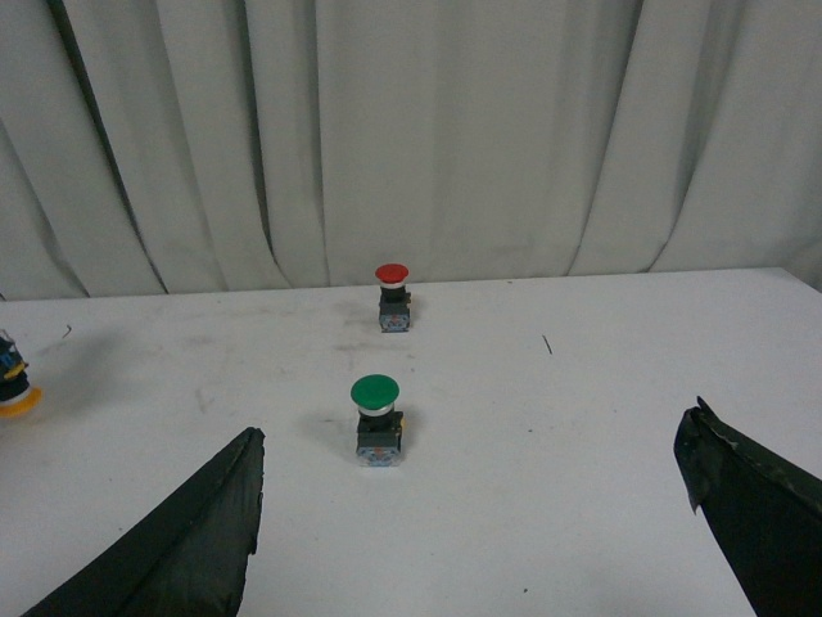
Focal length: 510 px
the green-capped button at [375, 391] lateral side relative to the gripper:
left
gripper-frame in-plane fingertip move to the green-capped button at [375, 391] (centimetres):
left by 3.7 / down by 18.3
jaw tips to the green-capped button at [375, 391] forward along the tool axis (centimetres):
24.1
